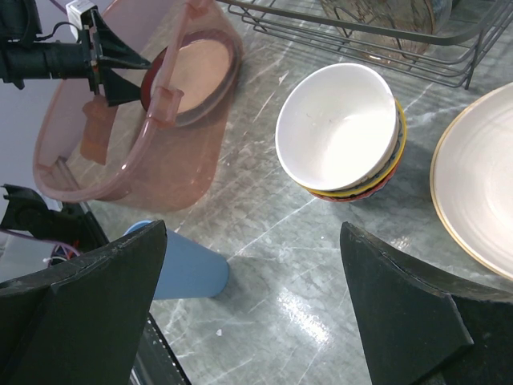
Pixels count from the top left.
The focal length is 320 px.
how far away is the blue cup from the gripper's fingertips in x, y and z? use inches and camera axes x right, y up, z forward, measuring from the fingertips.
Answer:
(-3.1, -2.9, 8.1)
